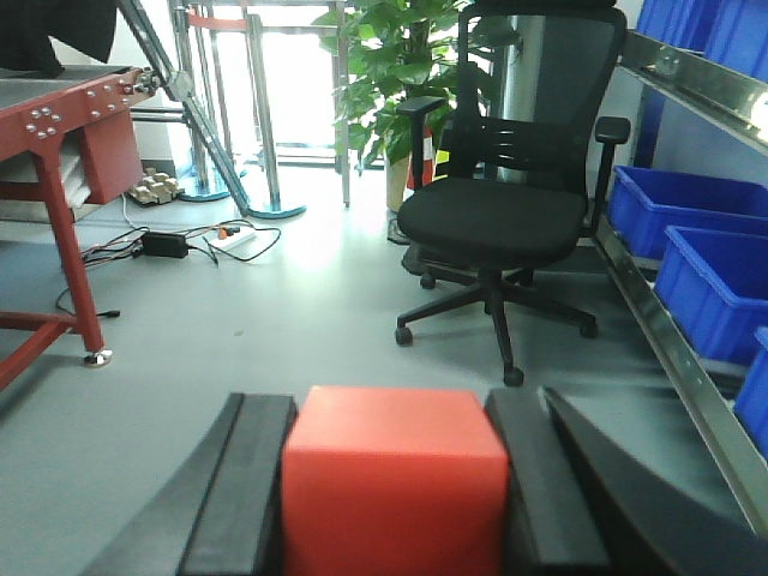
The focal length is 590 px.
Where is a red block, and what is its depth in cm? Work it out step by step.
Pixel: (396, 473)
Opposite edges: (282, 481), (507, 481)
Size in the image = 507 − 282 = 225 px
True size ≈ 3.1 cm
Depth = focal length × true size / size in the image = 590 × 3.1 / 225 = 8.1 cm
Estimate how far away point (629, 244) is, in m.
1.802
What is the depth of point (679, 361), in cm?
138.5
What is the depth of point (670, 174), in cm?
184.4
